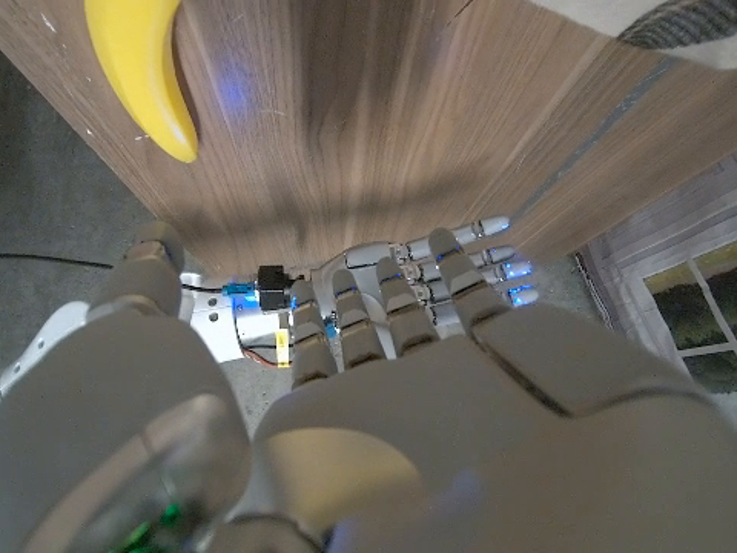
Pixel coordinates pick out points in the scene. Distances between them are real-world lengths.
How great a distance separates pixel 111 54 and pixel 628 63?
0.379 metres

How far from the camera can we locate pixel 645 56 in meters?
0.313

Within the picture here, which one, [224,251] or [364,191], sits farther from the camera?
[224,251]

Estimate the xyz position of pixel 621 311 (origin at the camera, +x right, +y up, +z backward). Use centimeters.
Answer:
(48.4, -6.3, -74.0)

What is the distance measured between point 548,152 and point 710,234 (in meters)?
0.351

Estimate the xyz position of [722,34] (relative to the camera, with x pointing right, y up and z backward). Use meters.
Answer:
(0.222, 0.141, -0.255)

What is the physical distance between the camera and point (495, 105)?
0.319 m

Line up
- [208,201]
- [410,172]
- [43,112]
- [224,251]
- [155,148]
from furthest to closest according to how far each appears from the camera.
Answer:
[43,112] > [224,251] > [410,172] > [208,201] > [155,148]

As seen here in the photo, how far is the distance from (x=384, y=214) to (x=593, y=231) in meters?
0.472

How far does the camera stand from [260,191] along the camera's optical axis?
0.341 meters

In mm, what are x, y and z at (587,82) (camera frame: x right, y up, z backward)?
(182, 151, -322)

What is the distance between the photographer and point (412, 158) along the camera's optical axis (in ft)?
1.182

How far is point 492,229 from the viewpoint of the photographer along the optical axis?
1.112ft

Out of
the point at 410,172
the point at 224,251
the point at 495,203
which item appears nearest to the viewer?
the point at 410,172

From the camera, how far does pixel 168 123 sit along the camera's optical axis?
0.665 feet

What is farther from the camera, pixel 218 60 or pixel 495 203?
pixel 495 203

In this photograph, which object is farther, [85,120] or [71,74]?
[85,120]

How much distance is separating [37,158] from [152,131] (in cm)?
98.8

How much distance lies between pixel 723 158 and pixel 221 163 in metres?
0.666

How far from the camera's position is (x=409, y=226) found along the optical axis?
1.661ft

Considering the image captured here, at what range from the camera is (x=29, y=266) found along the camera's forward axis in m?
0.735

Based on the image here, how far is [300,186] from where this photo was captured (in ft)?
1.154

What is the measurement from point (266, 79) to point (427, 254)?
0.202m
